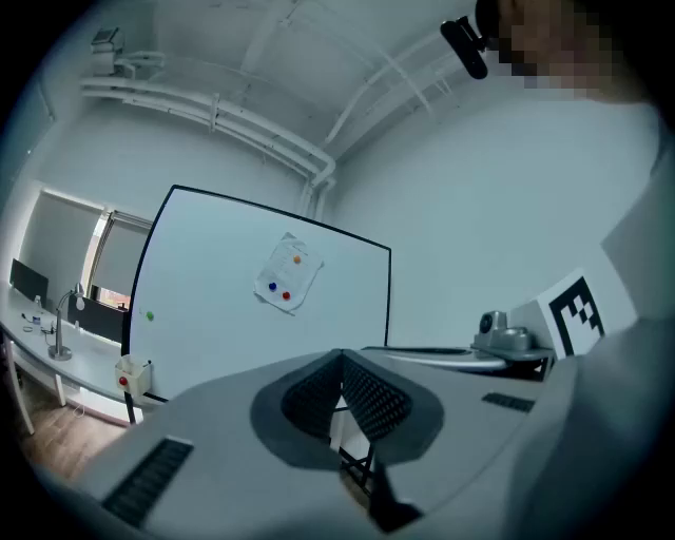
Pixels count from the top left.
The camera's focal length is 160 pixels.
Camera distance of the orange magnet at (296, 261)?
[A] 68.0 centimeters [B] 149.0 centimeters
A
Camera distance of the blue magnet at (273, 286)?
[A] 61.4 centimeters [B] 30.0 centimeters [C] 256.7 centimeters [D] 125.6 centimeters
A
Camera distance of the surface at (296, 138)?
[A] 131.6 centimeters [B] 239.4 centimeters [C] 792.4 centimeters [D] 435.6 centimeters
A
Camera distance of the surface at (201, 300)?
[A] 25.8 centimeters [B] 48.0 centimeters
B
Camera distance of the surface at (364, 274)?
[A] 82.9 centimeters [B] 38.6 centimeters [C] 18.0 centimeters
A
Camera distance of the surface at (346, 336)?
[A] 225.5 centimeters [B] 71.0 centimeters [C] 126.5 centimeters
B
